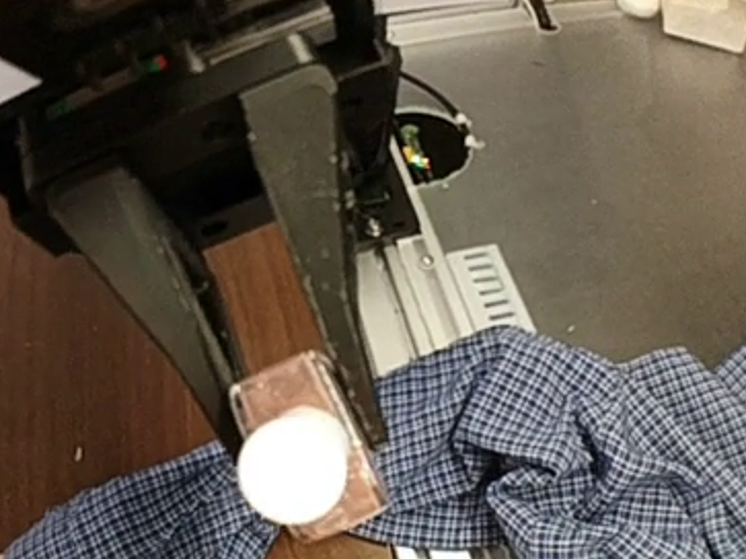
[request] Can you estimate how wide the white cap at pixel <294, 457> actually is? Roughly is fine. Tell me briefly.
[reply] Approximately 16 millimeters.
